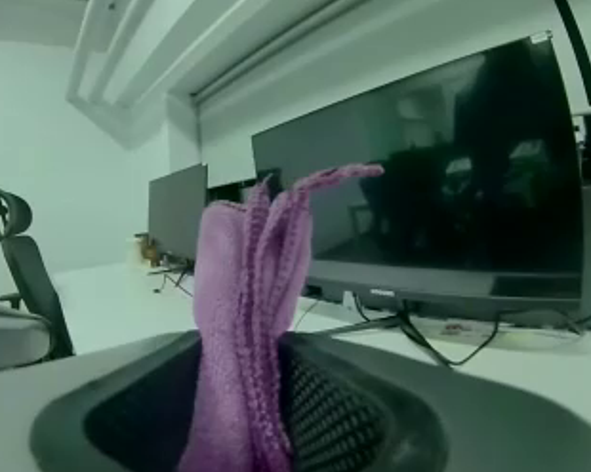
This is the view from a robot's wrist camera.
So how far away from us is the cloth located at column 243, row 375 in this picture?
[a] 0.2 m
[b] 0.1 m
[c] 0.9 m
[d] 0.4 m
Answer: b
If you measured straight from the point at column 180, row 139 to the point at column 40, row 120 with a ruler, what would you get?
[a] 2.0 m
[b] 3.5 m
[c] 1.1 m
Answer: c
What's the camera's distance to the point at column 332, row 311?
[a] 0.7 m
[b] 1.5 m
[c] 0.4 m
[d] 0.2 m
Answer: a
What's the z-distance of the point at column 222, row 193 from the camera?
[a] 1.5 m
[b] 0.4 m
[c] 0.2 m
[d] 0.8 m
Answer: a
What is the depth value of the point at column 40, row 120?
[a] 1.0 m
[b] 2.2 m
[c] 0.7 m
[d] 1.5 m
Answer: d
